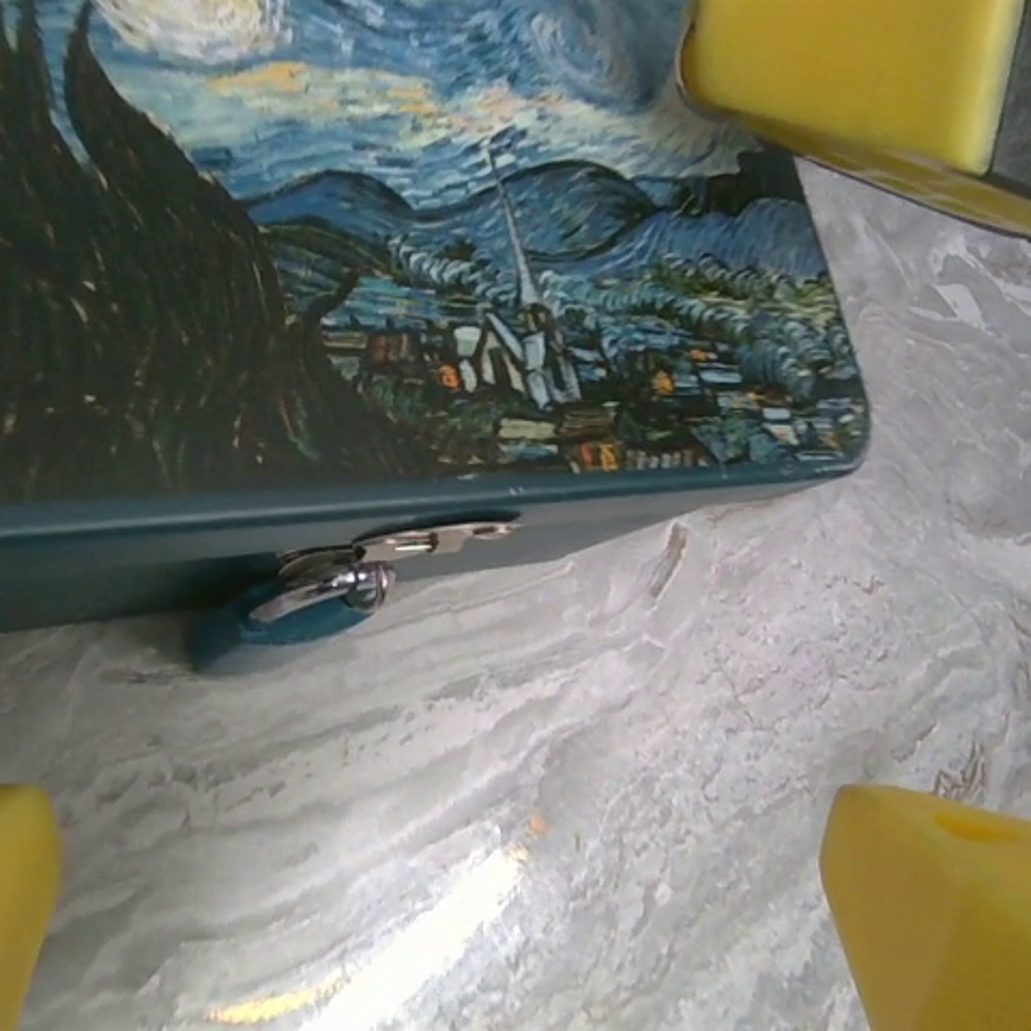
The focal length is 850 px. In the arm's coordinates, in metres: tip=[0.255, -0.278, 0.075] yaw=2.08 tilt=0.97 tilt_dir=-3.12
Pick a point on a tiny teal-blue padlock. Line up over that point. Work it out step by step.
Tiny teal-blue padlock: at (263, 626)
Spot straight below the gripper: (226, 829)
Offset right in the picture ≈ -0.008 m (as if seen from straight overhead; perspective puts the point's pixel right of the landing spot)
Offset up in the picture ≈ 0.027 m
Picture right, in the arm's axes = (cos(yaw), sin(yaw)) = (cos(2.08), sin(2.08)) = (-0.487, 0.873)
Picture up, in the arm's axes = (-sin(yaw), cos(yaw)) = (-0.873, -0.487)
Move = offset right × picture right + offset up × picture up = -0.008 × (-0.487, 0.873) + 0.027 × (-0.873, -0.487) = (-0.020, -0.020) m
Goal = tip + move = (0.255, -0.278) + (-0.020, -0.020) = (0.235, -0.298) m
Length of the move = √((-0.020)² + (-0.020)²) = 0.028 m
Already lined up (within 0.02 m)? 0.028 ≥ 0.02, so no
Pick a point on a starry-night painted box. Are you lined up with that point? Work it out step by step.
Starry-night painted box: at (160, 280)
Spot straight below the gripper: (226, 829)
Offset right in the picture ≈ -0.040 m
Offset up in the picture ≈ 0.047 m
Picture right, in the arm's axes = (cos(yaw), sin(yaw)) = (cos(2.08), sin(2.08)) = (-0.487, 0.873)
Picture up, in the arm's axes = (-sin(yaw), cos(yaw)) = (-0.873, -0.487)
Move = offset right × picture right + offset up × picture up = -0.040 × (-0.487, 0.873) + 0.047 × (-0.873, -0.487) = (-0.022, -0.058) m
Goal = tip + move = (0.255, -0.278) + (-0.022, -0.058) = (0.233, -0.336) m
Length of the move = √((-0.022)² + (-0.058)²) = 0.062 m
Lined up (within 0.02 m)? 0.062 ≥ 0.02, so no
